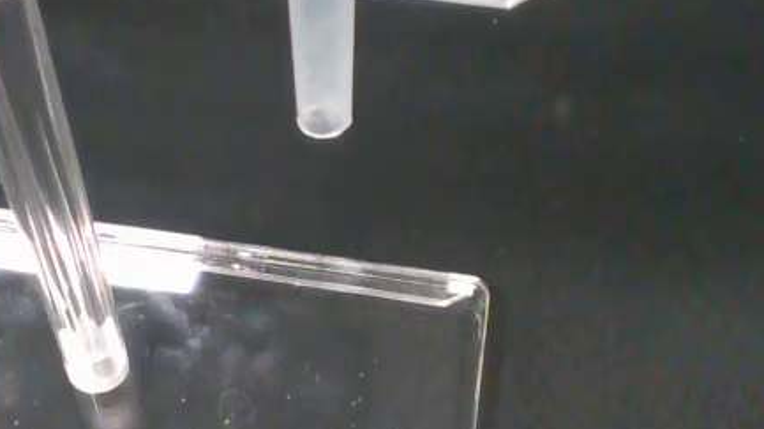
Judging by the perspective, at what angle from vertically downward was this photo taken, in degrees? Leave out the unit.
41

